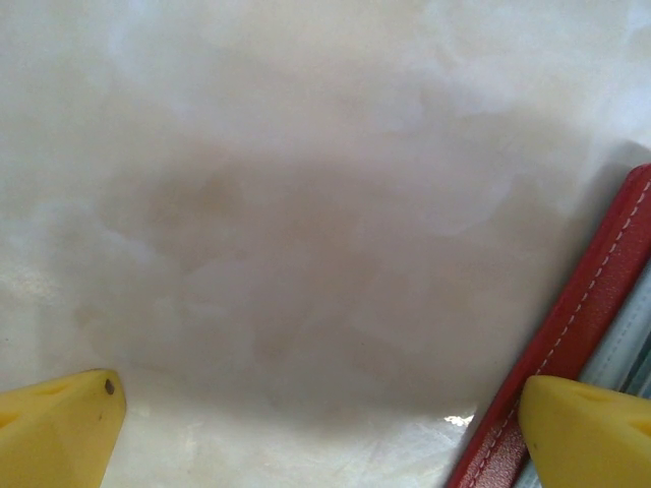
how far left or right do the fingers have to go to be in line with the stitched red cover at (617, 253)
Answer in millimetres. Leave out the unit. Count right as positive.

64

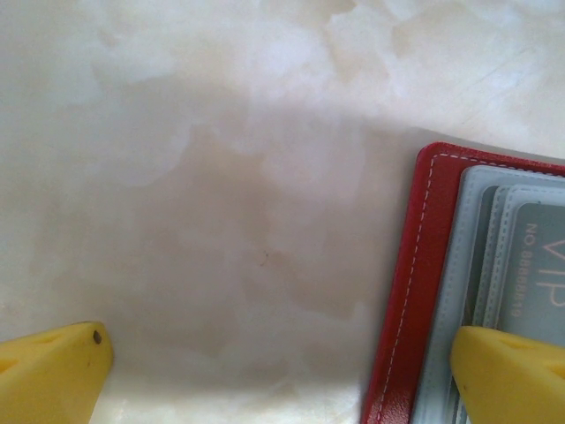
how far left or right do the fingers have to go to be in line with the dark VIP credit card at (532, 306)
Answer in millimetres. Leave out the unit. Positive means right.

66

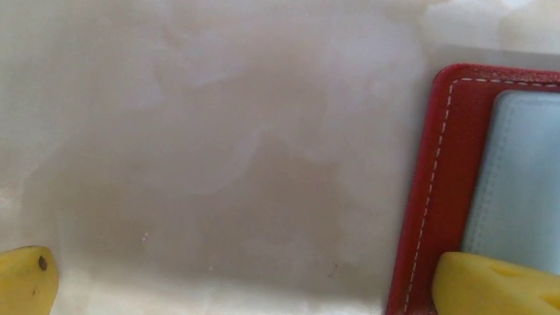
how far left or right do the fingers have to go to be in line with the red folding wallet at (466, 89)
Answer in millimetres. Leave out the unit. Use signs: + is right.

50

